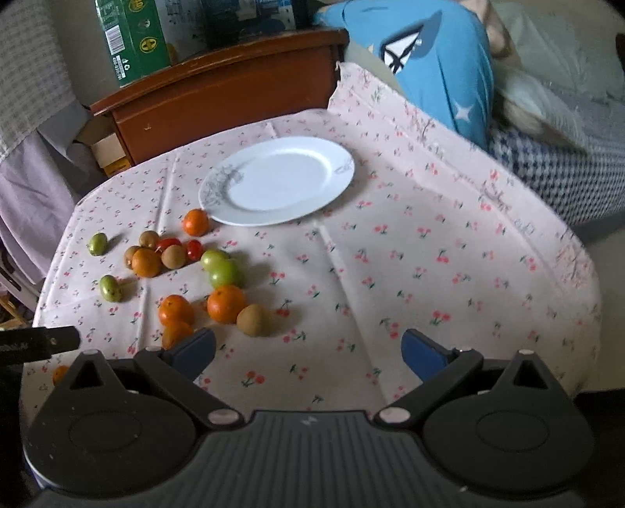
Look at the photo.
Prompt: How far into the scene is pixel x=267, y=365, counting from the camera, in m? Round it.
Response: 0.21 m

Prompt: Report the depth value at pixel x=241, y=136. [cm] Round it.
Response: 48 cm

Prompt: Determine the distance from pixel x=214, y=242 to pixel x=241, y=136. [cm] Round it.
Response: 27 cm

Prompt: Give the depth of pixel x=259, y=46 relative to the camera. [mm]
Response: 385 mm

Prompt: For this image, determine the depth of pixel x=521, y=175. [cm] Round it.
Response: 32 cm

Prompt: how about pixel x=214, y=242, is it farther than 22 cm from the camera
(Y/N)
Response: Y

